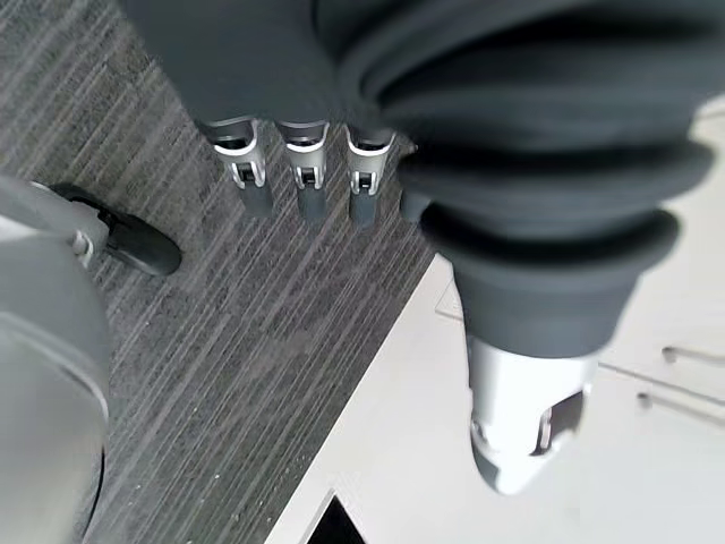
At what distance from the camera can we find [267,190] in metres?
0.159

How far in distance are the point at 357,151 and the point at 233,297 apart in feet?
1.730

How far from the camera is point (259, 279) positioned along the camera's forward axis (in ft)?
2.057

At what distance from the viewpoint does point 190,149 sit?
543mm

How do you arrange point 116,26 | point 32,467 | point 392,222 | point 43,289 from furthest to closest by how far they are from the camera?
1. point 392,222
2. point 116,26
3. point 43,289
4. point 32,467

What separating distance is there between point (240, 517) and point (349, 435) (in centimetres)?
26.1

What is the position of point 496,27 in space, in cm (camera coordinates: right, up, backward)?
(1.6, 3.3, -4.4)

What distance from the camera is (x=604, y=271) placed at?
0.051 m

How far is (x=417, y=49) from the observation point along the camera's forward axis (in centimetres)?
4.9

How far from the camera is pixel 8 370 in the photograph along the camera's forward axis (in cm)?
15.3

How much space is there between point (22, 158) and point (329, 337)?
0.526 m

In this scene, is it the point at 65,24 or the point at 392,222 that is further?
the point at 392,222

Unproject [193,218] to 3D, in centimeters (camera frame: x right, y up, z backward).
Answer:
(-27.8, 12.2, -56.2)

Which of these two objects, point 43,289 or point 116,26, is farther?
point 116,26

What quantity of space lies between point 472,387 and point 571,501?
0.426m

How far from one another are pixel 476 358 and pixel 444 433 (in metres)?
0.534

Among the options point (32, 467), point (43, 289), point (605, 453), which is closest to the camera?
point (32, 467)

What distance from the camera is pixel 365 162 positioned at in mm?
147

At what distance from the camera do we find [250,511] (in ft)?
2.297

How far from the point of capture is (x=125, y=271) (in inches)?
20.95

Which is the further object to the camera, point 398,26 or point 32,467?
point 32,467

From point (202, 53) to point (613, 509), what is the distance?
48.6 cm

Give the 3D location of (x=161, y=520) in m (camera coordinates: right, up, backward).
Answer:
(-0.365, -0.402, -0.624)
